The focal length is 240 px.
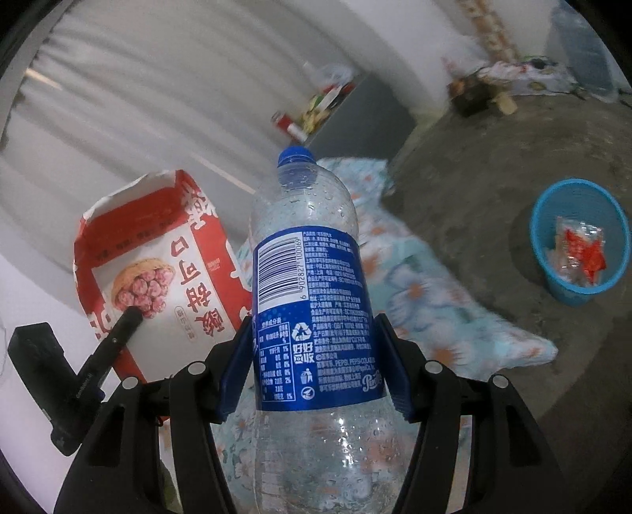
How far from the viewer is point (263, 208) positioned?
0.426 ft

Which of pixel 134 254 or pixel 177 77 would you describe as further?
pixel 177 77

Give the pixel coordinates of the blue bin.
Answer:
(578, 241)

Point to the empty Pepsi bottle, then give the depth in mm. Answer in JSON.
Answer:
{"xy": [311, 276], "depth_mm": 102}

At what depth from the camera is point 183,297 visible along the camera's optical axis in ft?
0.65

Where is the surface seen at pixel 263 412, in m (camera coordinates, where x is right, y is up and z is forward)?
(-0.020, -0.062, 0.085)

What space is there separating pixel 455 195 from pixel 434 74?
714 millimetres

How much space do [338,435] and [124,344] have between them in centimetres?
20.5

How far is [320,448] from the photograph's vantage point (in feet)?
0.24

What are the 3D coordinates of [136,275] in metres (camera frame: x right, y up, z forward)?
(-0.166, -0.013, 0.185)

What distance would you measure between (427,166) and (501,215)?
441 mm

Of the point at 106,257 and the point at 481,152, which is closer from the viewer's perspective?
the point at 106,257

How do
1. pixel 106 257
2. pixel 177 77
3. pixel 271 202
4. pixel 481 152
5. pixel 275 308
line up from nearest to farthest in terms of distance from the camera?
pixel 275 308
pixel 271 202
pixel 106 257
pixel 481 152
pixel 177 77

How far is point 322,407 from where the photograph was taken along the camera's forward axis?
0.08 meters

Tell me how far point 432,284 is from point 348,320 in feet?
0.51

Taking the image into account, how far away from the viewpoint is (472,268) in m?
0.61

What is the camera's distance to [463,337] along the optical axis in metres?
0.17

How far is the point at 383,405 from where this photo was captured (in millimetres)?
85

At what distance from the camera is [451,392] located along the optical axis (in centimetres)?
6.1
